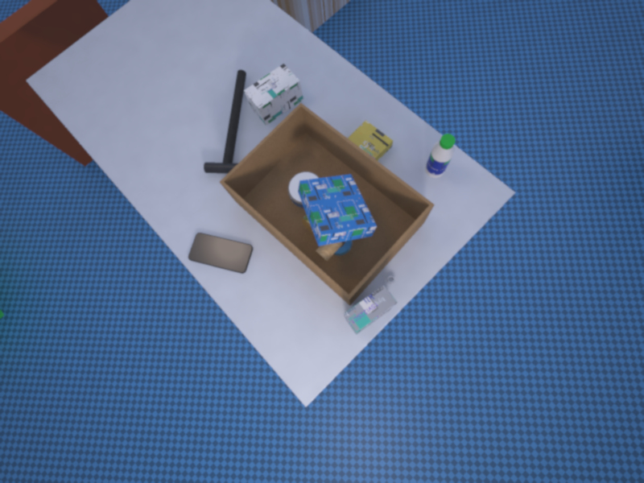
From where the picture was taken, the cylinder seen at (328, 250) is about 76.3cm away.
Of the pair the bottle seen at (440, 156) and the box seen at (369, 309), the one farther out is the bottle.
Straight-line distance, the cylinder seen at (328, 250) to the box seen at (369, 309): 16.8cm.
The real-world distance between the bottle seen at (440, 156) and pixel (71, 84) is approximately 105.4cm.
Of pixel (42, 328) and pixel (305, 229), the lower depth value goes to pixel (305, 229).
